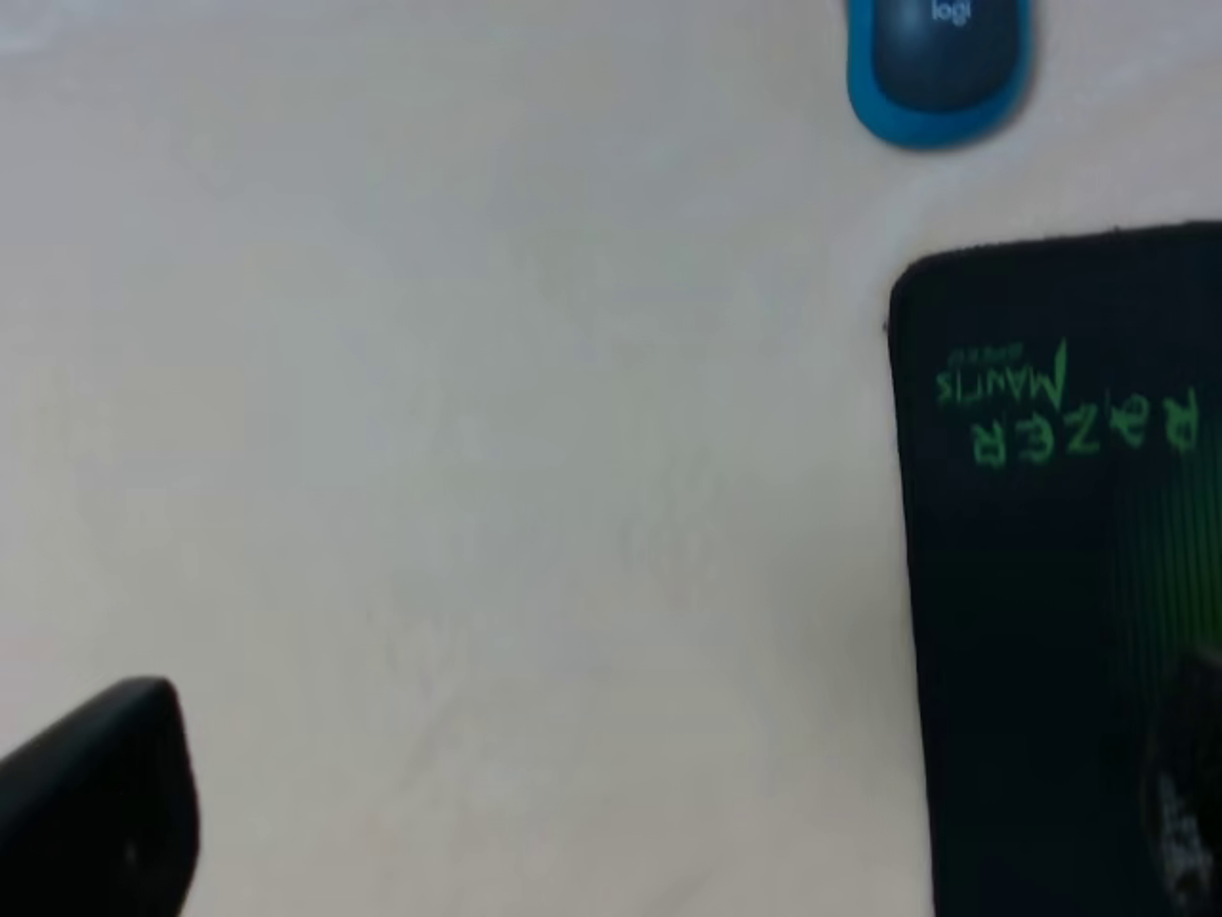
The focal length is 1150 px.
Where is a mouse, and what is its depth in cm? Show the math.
Location: (940, 67)
Endpoints: (848, 74), (1028, 74)
Apparent span = 1028 - 848 = 180 px
Real span ~ 5.2 cm
Depth = focal length * real span / apparent span = 1150 * 5.2 / 180 = 33.2 cm
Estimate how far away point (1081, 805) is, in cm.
38.3
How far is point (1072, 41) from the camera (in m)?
0.365
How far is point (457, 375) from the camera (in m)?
0.377
